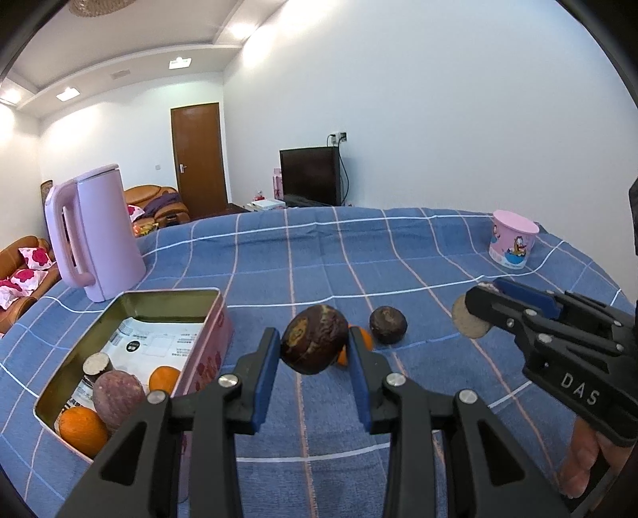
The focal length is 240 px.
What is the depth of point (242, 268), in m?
0.373
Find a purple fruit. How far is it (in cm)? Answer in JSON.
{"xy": [118, 393], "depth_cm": 11.8}
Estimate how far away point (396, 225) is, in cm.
41.4
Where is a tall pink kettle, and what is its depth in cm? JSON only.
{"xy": [109, 259], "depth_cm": 29.5}
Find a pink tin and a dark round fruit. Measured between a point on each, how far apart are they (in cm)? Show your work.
Pink tin: pixel (514, 234), depth ≈ 30.9 cm
Dark round fruit: pixel (315, 337), depth ≈ 10.6 cm
Gap across the image ≈ 36.1 cm
Depth gap = 30.9 − 10.6 = 20.3 cm
Distance = √(gap across the image² + depth gap²) = √(36.1² + 20.3²) = 41.4 cm
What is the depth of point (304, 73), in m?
1.599
